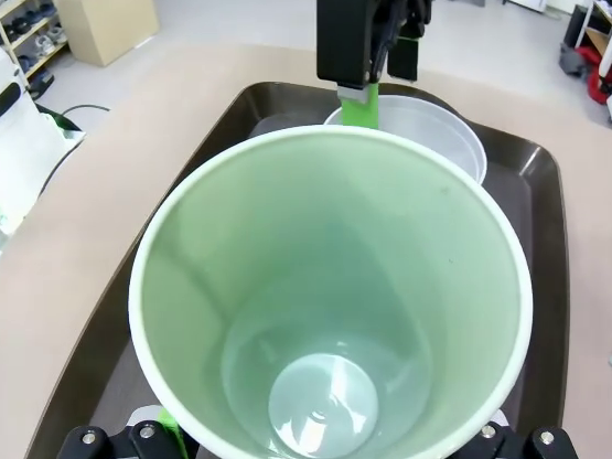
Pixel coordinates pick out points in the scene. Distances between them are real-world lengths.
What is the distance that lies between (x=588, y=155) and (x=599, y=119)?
208.0 cm

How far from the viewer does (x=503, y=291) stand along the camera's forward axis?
8.7cm

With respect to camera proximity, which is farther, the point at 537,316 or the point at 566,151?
the point at 566,151

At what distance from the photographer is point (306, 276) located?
14.4 cm

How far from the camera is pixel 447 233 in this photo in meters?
0.108

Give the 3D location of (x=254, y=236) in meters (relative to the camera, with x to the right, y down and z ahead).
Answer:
(-0.016, 0.002, 0.124)

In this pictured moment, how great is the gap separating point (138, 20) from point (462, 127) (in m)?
2.600

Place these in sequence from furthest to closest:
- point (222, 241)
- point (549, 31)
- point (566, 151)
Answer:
point (549, 31), point (566, 151), point (222, 241)

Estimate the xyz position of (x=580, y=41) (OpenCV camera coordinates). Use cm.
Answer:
(189.9, -134.5, 211.0)

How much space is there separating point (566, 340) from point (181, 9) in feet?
10.375

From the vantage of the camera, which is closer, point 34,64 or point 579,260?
point 579,260

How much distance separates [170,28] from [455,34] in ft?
6.219

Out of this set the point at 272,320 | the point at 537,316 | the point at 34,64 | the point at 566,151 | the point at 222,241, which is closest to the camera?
the point at 222,241

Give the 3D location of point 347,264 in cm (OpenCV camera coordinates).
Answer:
(1.5, 1.2, 13.8)

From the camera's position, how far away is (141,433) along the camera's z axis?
0.087 m

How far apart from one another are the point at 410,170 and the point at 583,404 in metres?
0.225

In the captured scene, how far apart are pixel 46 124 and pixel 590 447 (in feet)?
2.241

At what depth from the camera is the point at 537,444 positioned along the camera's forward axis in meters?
0.075

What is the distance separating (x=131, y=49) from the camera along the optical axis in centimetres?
227.5

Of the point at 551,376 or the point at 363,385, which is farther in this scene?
the point at 551,376

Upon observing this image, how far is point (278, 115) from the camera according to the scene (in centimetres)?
36.8

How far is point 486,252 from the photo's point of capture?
3.74 inches

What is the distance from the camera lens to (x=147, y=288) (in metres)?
0.088
